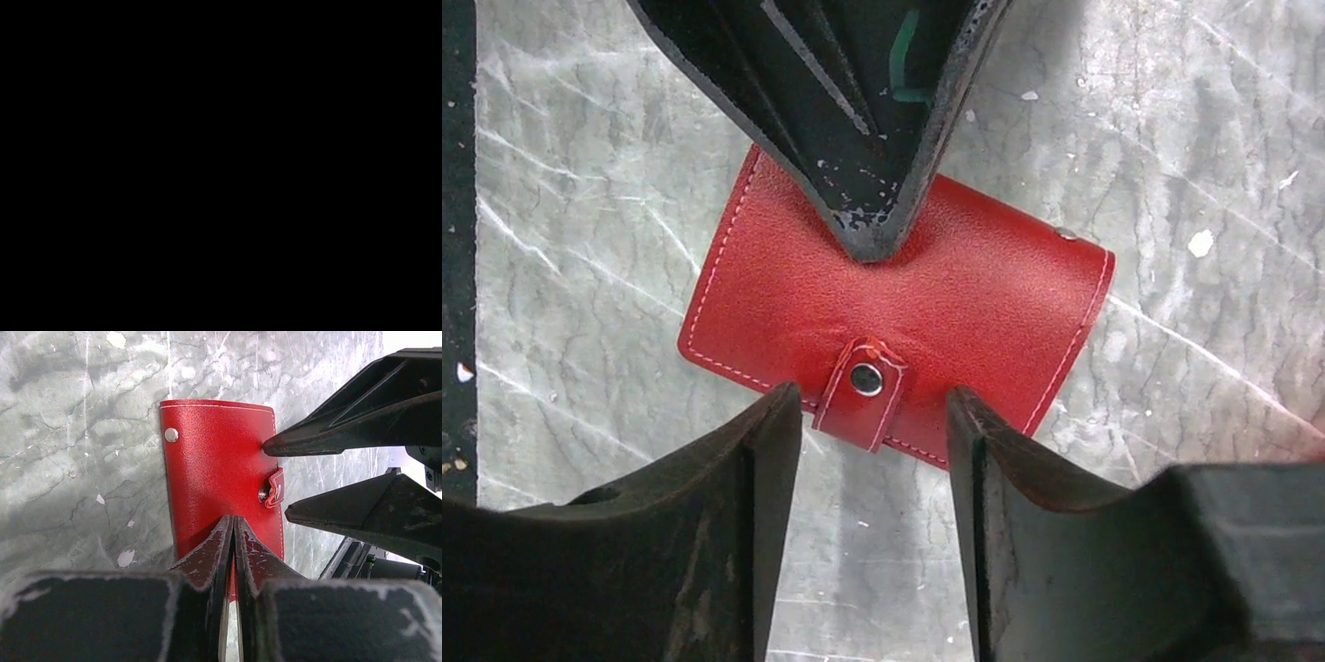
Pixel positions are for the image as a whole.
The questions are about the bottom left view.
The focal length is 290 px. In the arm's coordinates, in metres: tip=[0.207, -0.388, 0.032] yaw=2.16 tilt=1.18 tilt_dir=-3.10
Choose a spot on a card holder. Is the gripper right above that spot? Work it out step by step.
Card holder: pixel (217, 463)
Going straight down, the gripper lands at: (205, 521)
Offset right in the image ≈ -0.007 m (as if seen from straight overhead; perspective puts the point's pixel right of the landing spot)
Offset up in the image ≈ 0.031 m
Image right, in the arm's axes = (cos(yaw), sin(yaw)) = (cos(2.16), sin(2.16)) = (-0.556, 0.831)
Image up, in the arm's axes = (-sin(yaw), cos(yaw)) = (-0.831, -0.556)
Move = offset right × image right + offset up × image up = -0.007 × (-0.556, 0.831) + 0.031 × (-0.831, -0.556) = (-0.022, -0.023) m
Target = tip + move = (0.207, -0.388) + (-0.022, -0.023) = (0.185, -0.411) m
Length of the move = √((-0.022)² + (-0.023)²) = 0.032 m
Lined up (within 0.02 m)? 0.032 ≥ 0.02, so no
